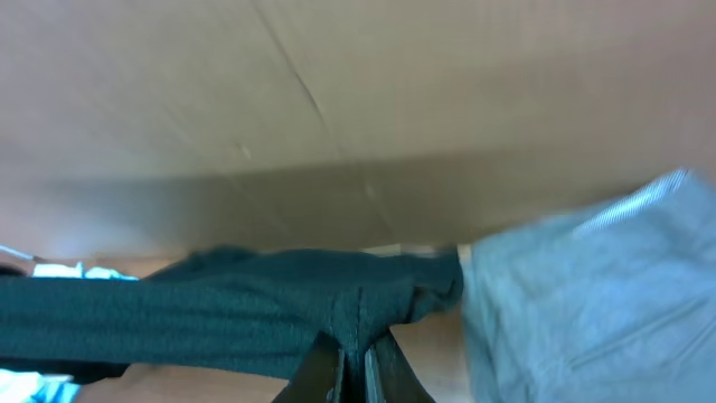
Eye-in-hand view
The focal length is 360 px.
please estimate depth for the spot at <500, 112>
[a] 3.9 inches
[b] 6.8 inches
[c] 11.9 inches
c
The spot at <502, 380> is how far from the camera?
[a] 9.4 inches
[b] 13.5 inches
[c] 4.6 inches
[d] 6.6 inches
b
Guess how far the spot at <189, 69> is from the lens.
[a] 11.9 inches
[b] 24.9 inches
[c] 5.7 inches
a
What is the direct line distance between the spot at <284, 186> and the spot at <594, 130>?
[a] 12.2 inches
[b] 5.9 inches
[c] 2.8 inches
[d] 1.4 inches
a
How far from the camera would you say the spot at <594, 130> is?
[a] 18.7 inches
[b] 29.1 inches
[c] 12.0 inches
[d] 7.7 inches
c
What is the depth value of the spot at <30, 87>?
[a] 1.9 inches
[b] 3.7 inches
[c] 6.9 inches
[d] 13.2 inches
d
Say how far the spot at <189, 69> is from the spot at <30, 87>.
[a] 1.8 inches
[b] 6.6 inches
[c] 0.9 inches
[d] 3.4 inches
b
Distance of the spot at <366, 217> relative to the spot at <500, 112>?
[a] 14.1 inches
[b] 24.0 inches
[c] 8.2 inches
[d] 40.9 inches
c
